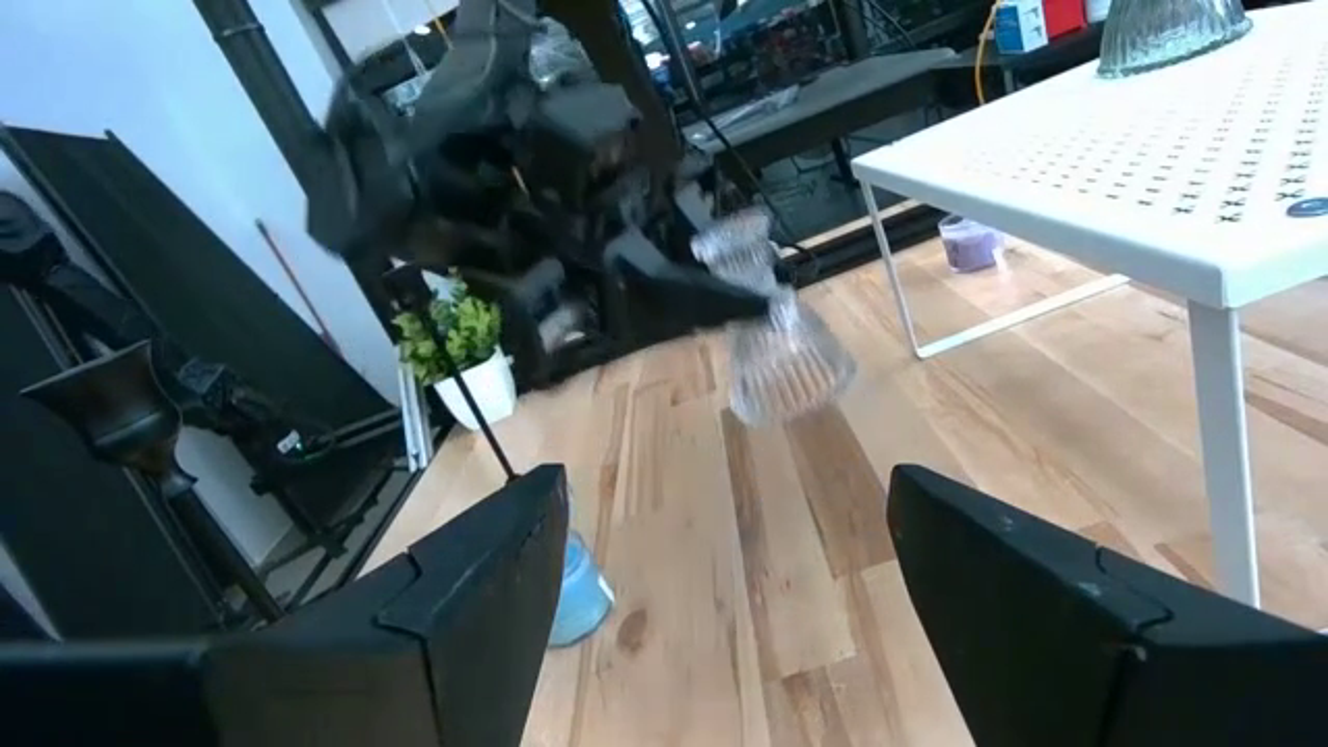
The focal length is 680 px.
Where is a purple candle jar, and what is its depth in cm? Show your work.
Location: (965, 258)
Opposite edges: (943, 243), (1003, 243)
Size in pixels = 1003 - 943 = 60 px
True size: about 5.3 cm
Depth = focal length * true size / size in pixels = 680 * 5.3 / 60 = 60.1 cm
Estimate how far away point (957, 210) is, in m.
0.310
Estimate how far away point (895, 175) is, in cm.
37.7
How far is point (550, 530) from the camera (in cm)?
9.3
